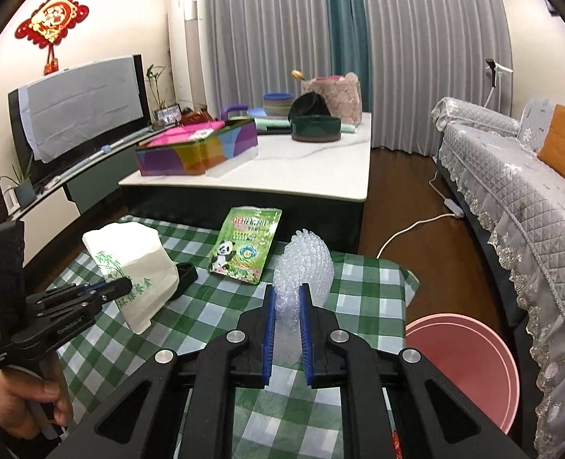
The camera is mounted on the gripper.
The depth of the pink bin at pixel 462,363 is 27 centimeters.
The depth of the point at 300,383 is 21 centimeters.
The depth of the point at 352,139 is 61 centimeters.
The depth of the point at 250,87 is 199 centimeters.
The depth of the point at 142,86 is 130 centimeters.
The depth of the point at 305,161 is 46 centimeters.
